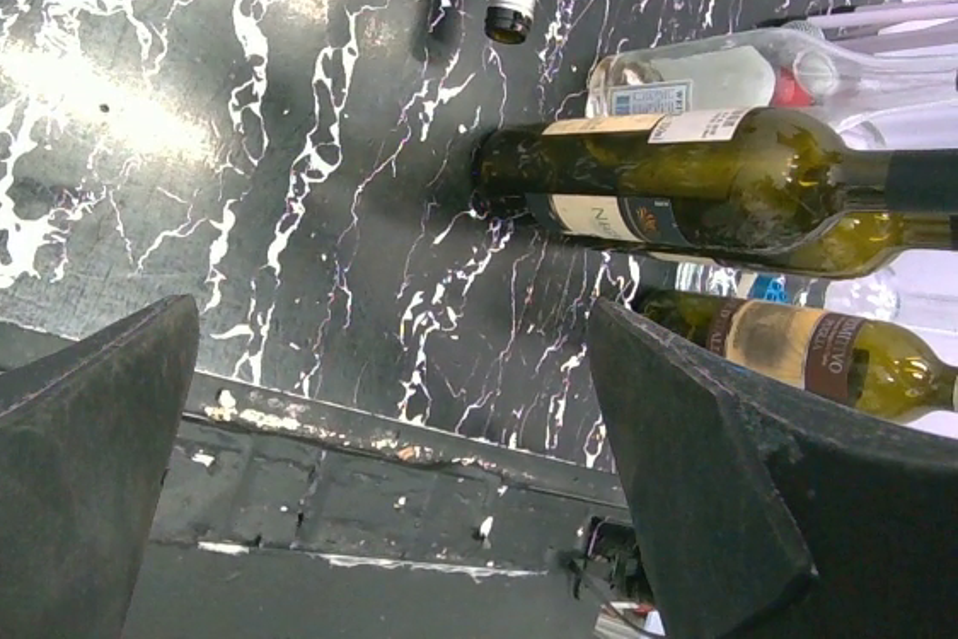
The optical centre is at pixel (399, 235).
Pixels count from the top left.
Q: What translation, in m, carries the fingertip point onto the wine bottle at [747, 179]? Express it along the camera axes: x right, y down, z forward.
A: (0.167, -0.045, 0.166)
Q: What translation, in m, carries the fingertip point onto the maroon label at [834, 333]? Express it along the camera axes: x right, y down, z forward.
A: (0.308, 0.051, 0.316)
